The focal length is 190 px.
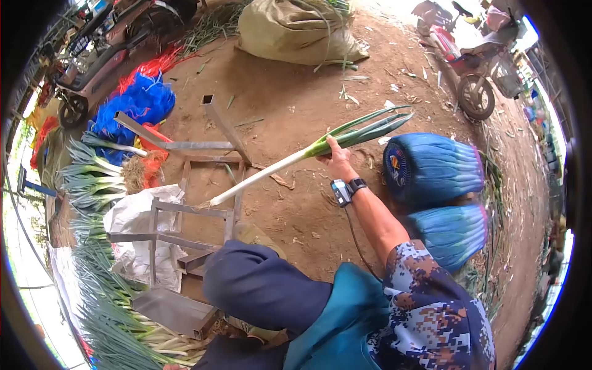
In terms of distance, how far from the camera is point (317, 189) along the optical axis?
30.92 inches

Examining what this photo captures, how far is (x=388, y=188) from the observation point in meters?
0.764

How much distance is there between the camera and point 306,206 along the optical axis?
0.772 metres

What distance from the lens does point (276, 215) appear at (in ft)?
2.515

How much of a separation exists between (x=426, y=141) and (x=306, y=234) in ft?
2.004

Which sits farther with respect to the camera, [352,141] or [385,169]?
[385,169]

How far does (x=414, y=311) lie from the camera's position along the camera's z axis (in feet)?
0.529

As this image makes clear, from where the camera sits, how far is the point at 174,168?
2.731 feet

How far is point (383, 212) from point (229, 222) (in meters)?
0.442

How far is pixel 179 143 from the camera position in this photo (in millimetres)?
626

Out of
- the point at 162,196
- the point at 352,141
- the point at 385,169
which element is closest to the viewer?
the point at 352,141

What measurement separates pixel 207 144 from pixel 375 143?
746mm

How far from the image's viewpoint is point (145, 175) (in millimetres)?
715

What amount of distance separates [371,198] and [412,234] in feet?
1.122

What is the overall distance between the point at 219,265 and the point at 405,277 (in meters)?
0.298

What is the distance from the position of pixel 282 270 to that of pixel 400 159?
59.2 cm

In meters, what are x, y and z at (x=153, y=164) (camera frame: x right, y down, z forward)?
(-0.669, -0.107, 0.757)

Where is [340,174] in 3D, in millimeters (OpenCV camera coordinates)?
(141, -34, 513)

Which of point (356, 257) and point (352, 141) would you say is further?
point (356, 257)

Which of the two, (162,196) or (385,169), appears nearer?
(162,196)

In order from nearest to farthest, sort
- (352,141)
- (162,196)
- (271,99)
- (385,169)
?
(352,141) → (162,196) → (385,169) → (271,99)

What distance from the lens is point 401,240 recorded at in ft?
1.084

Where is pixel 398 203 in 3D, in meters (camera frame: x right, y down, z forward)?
(0.461, 0.073, 0.705)
